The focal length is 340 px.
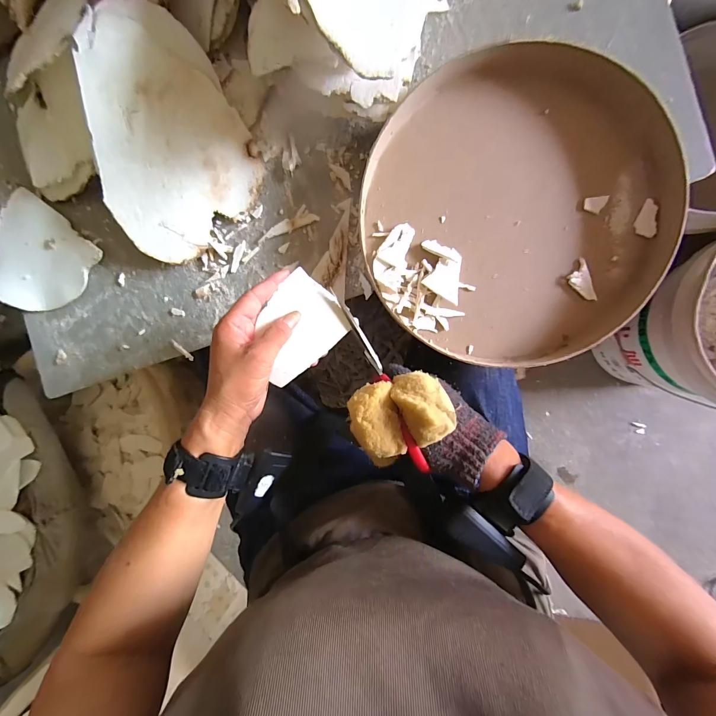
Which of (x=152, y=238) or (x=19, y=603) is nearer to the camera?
(x=152, y=238)

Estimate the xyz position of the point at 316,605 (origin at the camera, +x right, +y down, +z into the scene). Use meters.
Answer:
(-0.024, 0.142, 0.194)

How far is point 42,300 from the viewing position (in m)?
0.434

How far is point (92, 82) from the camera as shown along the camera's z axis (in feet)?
1.079

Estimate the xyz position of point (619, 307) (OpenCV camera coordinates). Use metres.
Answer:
(0.269, -0.052, 0.349)

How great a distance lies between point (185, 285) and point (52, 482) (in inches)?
26.01

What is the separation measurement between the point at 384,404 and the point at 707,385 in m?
0.575

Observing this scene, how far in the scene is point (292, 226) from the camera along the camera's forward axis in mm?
394

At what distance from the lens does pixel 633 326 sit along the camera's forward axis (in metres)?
0.653

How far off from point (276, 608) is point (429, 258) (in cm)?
33.4

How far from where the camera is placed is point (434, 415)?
25.3 cm

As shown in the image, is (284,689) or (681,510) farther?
(681,510)

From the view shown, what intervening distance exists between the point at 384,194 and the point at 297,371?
0.216 metres

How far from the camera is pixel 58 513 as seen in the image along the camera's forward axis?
73.3 centimetres

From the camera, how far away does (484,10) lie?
0.367 meters

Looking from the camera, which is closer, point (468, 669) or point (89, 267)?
point (468, 669)

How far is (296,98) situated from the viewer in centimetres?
37.5

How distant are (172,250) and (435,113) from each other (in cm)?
32.6

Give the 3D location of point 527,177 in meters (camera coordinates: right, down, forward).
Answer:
(0.183, -0.194, 0.365)

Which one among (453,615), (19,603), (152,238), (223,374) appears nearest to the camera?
(453,615)

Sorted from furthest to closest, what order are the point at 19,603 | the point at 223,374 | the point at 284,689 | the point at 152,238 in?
the point at 19,603, the point at 152,238, the point at 223,374, the point at 284,689

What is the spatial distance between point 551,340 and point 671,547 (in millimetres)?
821

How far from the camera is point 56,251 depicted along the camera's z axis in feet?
1.398
